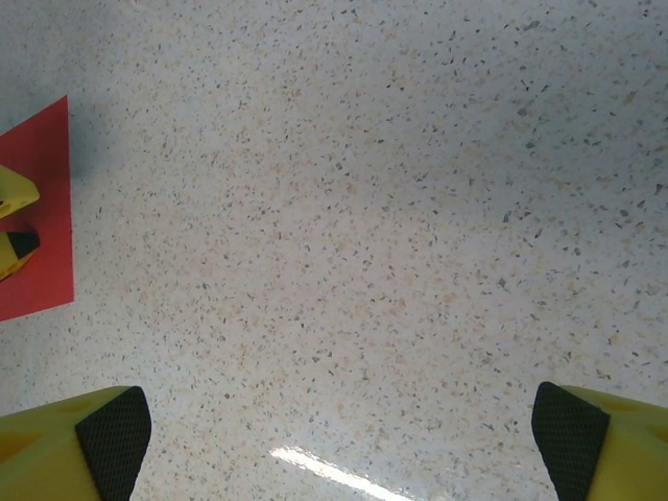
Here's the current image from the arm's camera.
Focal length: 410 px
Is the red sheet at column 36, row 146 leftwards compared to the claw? Yep
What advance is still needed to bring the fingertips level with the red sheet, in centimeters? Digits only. 32.8
